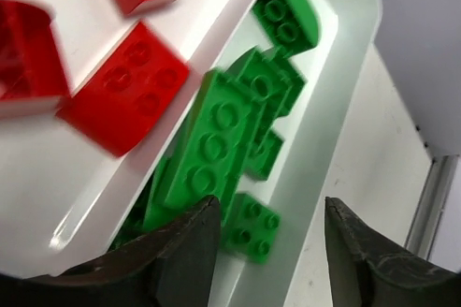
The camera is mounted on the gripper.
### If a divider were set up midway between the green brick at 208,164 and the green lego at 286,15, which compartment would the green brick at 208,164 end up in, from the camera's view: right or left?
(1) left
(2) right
(1)

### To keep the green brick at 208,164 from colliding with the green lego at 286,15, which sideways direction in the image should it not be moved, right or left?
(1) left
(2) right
(2)

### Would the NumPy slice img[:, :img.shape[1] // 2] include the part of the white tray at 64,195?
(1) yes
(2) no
(1)

